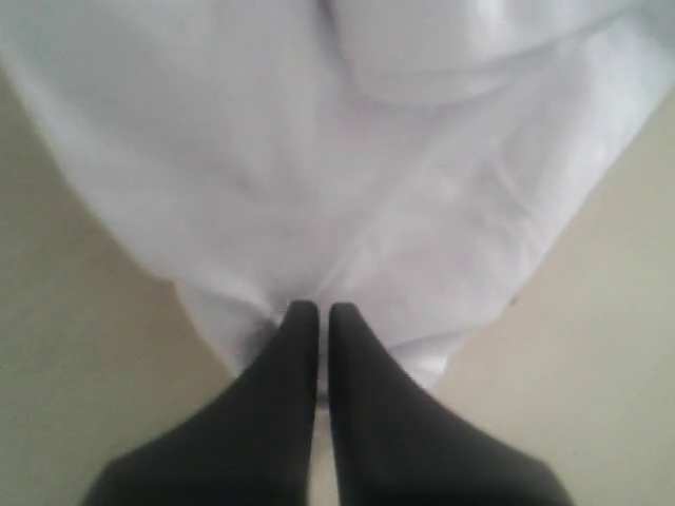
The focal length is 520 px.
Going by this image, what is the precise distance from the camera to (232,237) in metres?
0.131

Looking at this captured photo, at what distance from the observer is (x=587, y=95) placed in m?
0.197

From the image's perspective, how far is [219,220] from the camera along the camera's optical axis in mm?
129

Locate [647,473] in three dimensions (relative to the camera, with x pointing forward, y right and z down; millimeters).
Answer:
(247, 147, 115)

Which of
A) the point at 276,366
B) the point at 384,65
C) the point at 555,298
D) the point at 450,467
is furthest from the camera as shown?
the point at 555,298

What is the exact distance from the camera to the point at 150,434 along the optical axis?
121 mm

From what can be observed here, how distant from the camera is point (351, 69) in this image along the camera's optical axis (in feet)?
0.476

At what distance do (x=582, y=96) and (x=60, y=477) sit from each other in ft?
0.659

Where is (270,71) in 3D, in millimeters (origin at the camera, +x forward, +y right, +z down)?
(131, -16, -40)

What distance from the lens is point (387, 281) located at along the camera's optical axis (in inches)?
6.16

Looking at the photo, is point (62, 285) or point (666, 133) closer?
point (62, 285)

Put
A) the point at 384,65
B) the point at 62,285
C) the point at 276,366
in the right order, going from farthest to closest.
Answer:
the point at 384,65 > the point at 62,285 > the point at 276,366

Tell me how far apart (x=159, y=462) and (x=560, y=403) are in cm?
18.9

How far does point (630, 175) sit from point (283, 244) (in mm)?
155

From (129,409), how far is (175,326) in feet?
0.067

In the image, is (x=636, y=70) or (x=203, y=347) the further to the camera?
(x=636, y=70)

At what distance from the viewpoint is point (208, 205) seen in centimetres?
12.7

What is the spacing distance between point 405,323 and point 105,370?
0.086 meters

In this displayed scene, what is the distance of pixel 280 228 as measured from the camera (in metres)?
0.137

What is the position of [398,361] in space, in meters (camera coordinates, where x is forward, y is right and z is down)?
(0.161, 0.019, 0.041)

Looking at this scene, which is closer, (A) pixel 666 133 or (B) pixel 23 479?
(B) pixel 23 479

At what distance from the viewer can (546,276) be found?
0.192 m

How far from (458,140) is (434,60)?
26 mm
